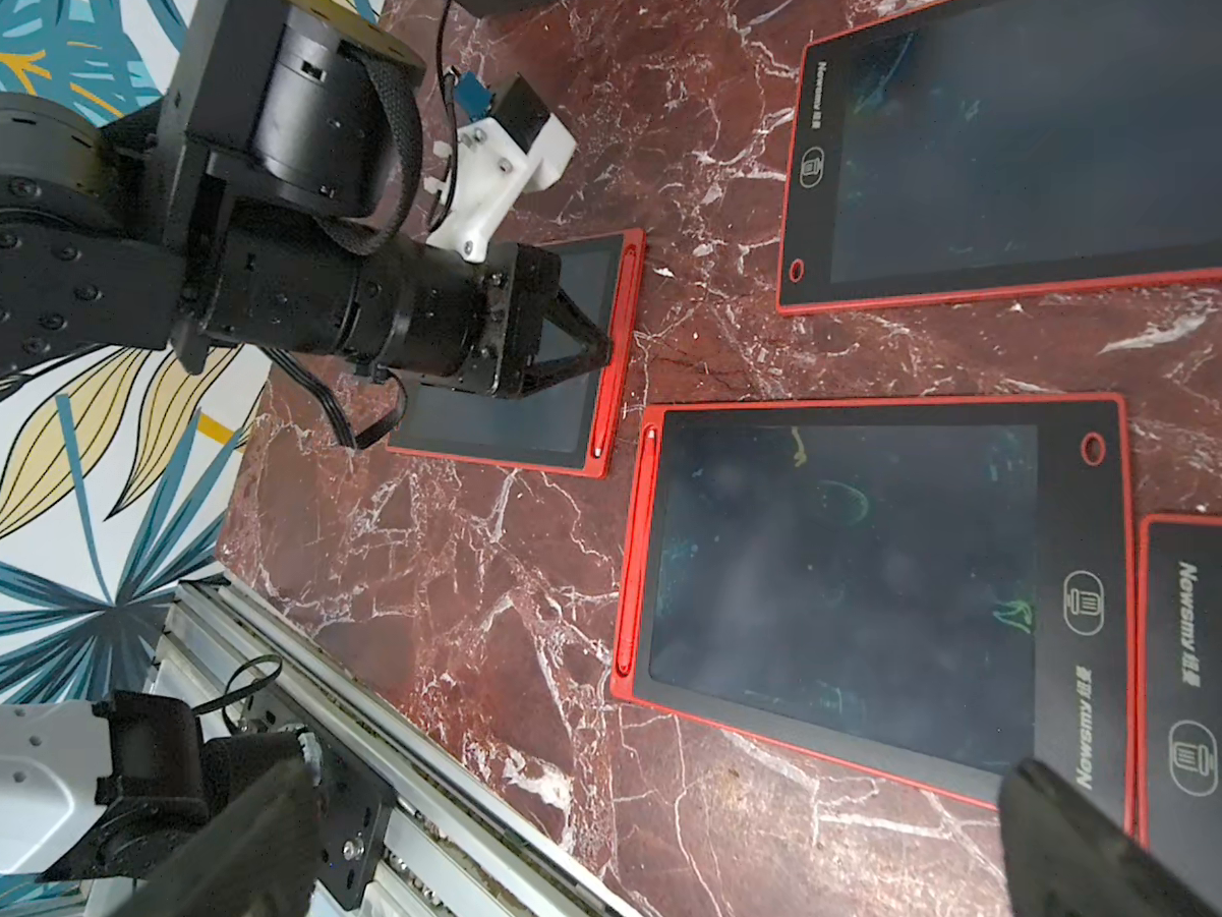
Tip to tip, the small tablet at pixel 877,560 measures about 223 millimeters.
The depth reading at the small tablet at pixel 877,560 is 291 millimeters.
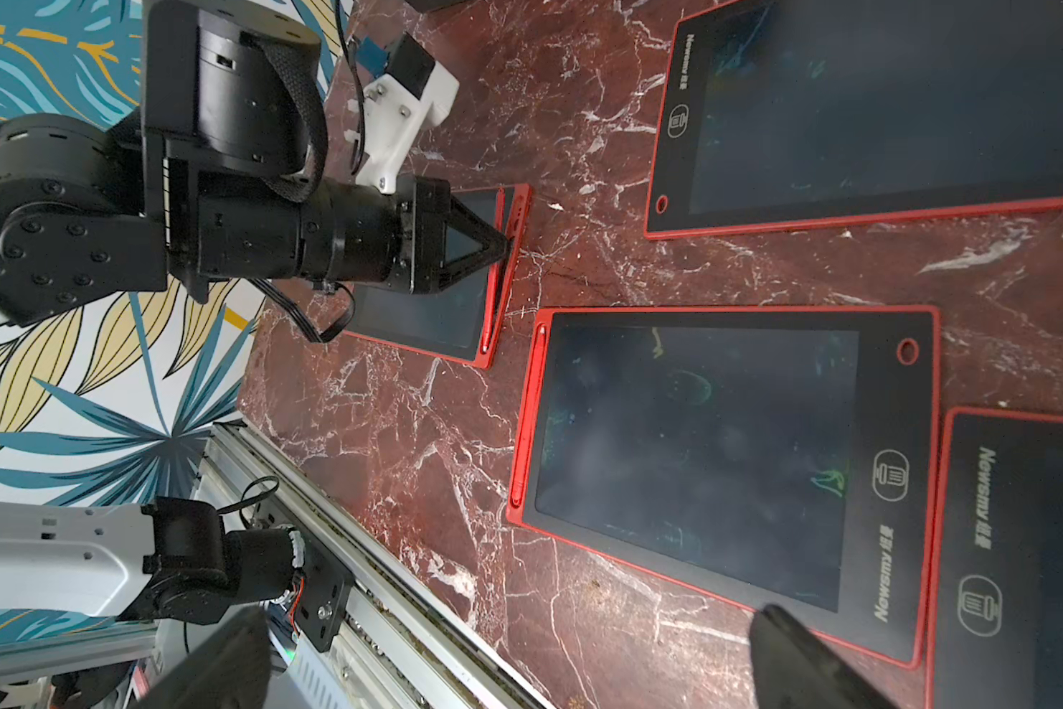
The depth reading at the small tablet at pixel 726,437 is 259 millimeters.
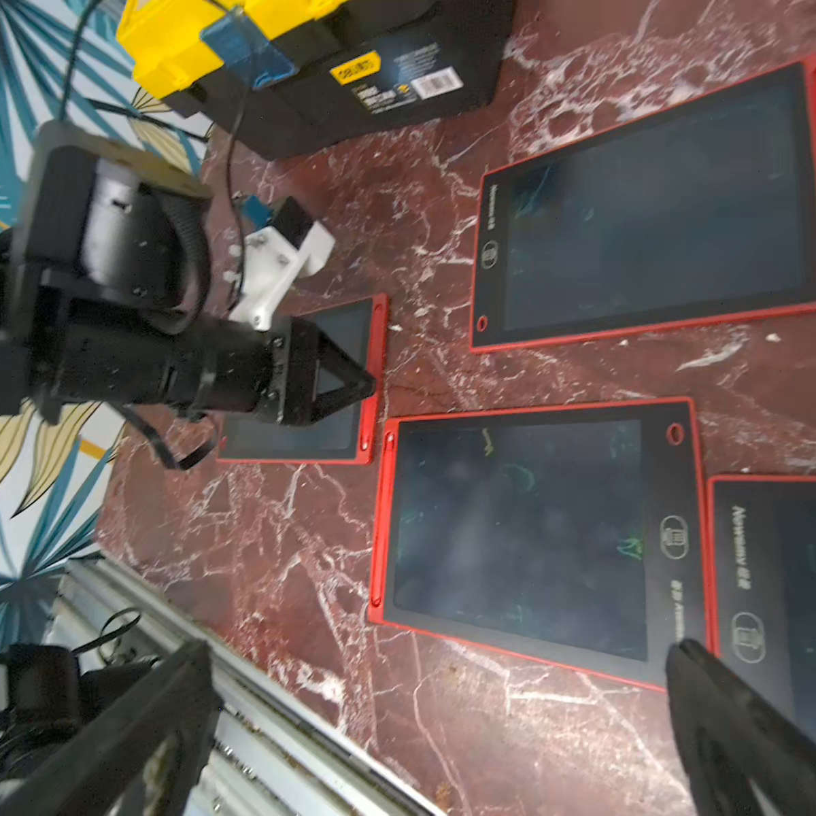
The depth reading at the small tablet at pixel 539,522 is 288 millimeters.
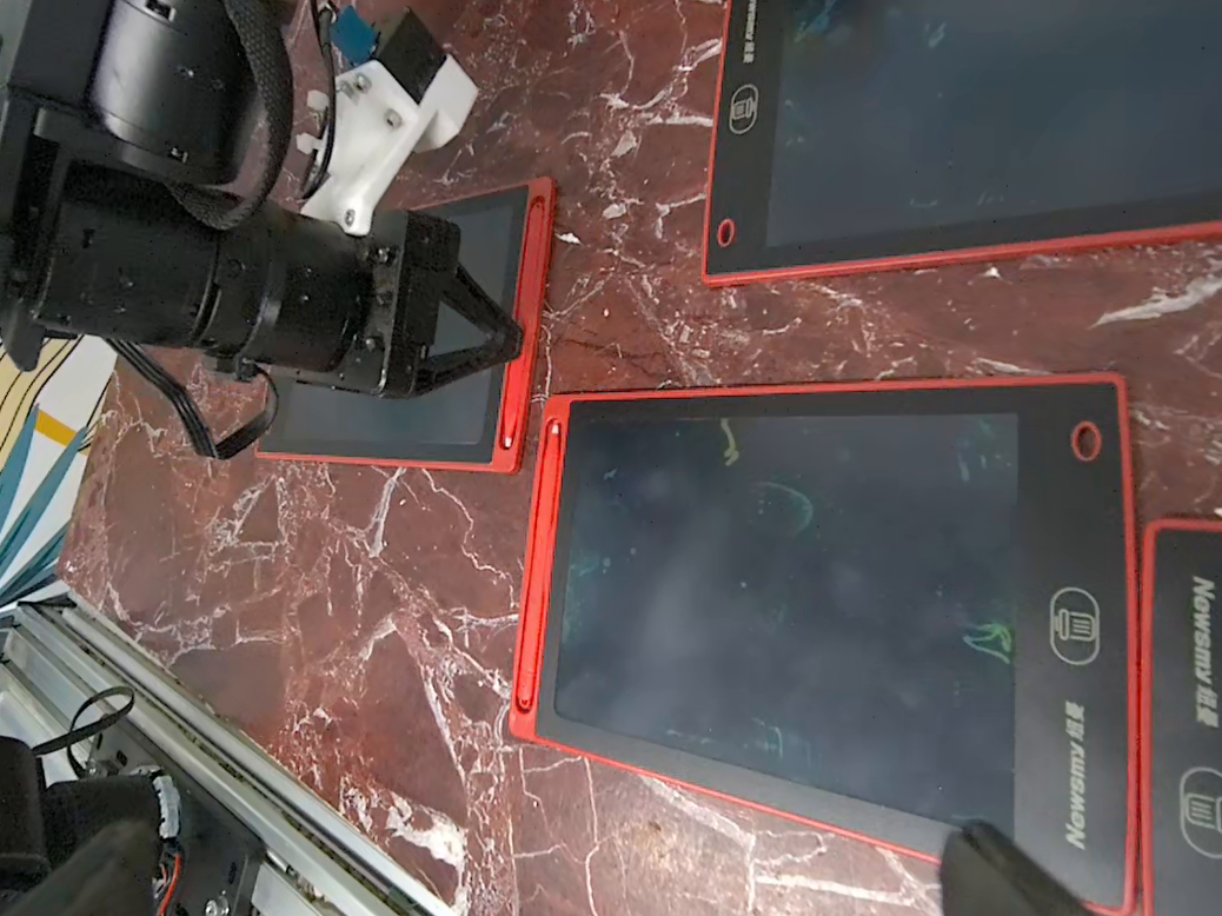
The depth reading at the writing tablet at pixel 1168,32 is 253 millimeters.
